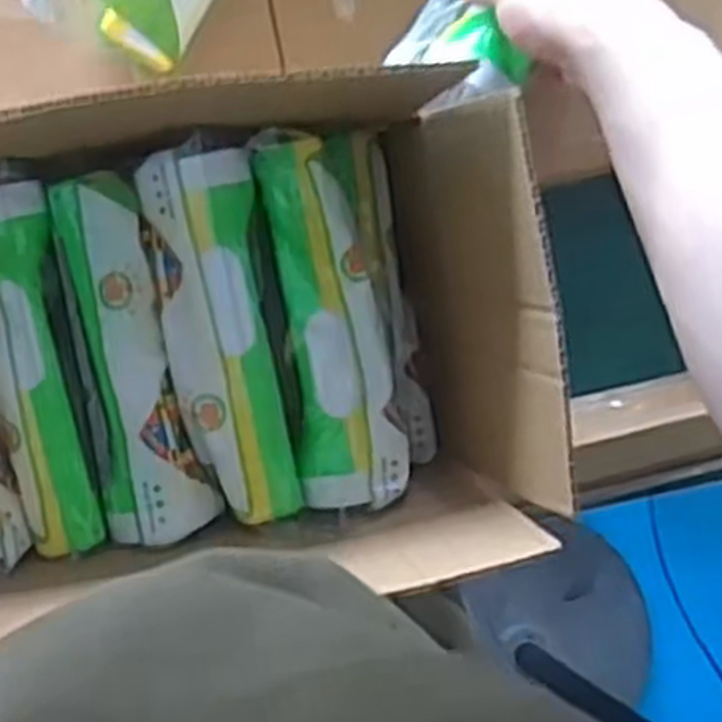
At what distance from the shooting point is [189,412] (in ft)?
1.533

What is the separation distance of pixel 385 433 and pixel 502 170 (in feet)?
0.423

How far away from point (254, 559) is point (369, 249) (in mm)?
196

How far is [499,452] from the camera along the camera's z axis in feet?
1.561

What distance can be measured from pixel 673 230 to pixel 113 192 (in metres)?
0.223

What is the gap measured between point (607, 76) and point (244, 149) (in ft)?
0.487

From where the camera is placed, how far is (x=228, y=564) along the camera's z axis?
362mm

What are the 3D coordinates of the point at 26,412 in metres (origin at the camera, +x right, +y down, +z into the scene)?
(-0.146, 0.022, 0.439)

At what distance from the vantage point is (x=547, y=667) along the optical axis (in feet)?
4.382

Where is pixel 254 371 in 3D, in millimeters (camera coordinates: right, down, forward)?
(-48, 5, 463)

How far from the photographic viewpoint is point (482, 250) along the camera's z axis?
0.448 metres

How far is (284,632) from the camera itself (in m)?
0.331

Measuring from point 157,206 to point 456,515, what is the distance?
0.614ft

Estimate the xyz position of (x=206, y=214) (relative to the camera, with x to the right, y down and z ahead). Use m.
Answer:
(-0.067, -0.063, 0.446)

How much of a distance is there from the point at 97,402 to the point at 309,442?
99mm

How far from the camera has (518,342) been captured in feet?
1.433

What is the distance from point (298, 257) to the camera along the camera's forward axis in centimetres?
46.7

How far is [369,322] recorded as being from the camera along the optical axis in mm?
466
